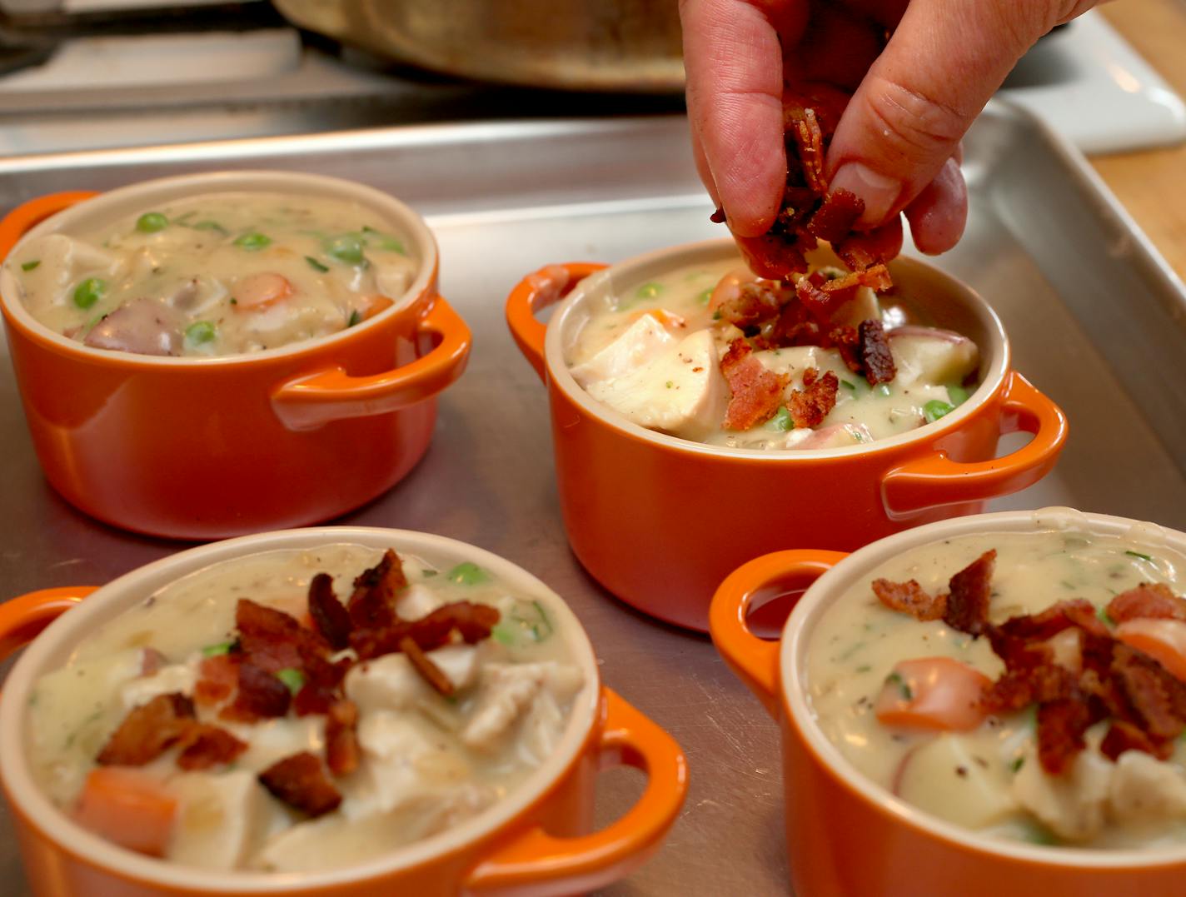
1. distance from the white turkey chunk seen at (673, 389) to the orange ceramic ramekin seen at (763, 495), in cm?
3.7
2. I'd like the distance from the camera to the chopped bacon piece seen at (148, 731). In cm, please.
38.1
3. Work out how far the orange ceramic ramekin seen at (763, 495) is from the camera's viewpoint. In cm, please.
47.1
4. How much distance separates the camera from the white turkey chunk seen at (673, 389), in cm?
49.1
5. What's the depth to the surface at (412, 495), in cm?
55.7
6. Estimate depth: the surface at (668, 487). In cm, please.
47.9
